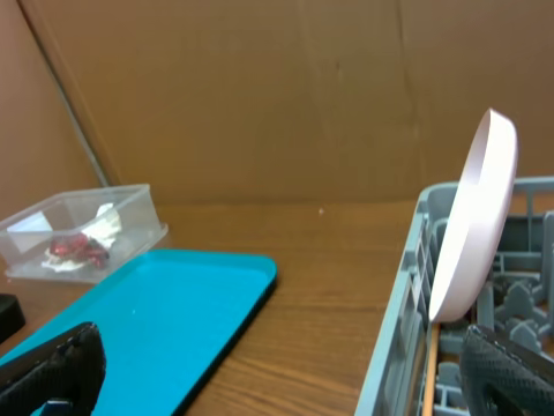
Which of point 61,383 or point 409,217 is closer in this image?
point 61,383

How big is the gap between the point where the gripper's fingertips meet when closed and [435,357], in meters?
0.266

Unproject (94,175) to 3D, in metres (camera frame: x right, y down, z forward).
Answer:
(-0.529, -0.095, 1.086)

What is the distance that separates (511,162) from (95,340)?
0.258 m

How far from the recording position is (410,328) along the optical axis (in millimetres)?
290

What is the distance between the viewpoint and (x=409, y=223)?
22.17 inches

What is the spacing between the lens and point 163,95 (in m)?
0.777

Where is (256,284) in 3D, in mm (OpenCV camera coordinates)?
(-27, 105, 513)

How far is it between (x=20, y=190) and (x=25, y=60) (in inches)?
12.65

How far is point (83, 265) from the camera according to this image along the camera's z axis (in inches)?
25.77

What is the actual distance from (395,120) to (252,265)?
12.32 inches

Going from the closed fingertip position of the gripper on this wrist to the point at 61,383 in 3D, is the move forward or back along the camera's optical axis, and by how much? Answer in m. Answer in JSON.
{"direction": "back", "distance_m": 0.017}

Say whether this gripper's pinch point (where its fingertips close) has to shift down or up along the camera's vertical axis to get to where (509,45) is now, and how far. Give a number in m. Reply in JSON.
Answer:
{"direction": "up", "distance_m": 0.242}

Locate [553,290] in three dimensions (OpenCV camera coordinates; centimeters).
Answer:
(22.3, 6.6, 29.6)

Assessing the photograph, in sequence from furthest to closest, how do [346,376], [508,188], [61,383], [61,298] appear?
1. [61,298]
2. [346,376]
3. [508,188]
4. [61,383]

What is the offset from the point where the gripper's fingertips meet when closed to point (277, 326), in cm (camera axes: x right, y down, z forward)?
(0.0, 10.2, 33.8)

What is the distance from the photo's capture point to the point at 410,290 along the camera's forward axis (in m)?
0.298

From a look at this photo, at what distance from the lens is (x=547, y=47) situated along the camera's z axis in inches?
17.89

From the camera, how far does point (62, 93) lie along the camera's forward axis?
3.169ft

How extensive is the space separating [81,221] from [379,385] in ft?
2.746

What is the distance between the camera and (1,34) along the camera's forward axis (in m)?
0.879

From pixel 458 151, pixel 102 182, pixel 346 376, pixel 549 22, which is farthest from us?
pixel 102 182

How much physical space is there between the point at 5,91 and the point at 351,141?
2.735ft

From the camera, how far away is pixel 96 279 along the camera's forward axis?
0.649 m

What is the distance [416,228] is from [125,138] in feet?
2.527

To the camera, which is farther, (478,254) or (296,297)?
(296,297)

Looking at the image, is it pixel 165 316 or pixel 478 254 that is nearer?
pixel 478 254
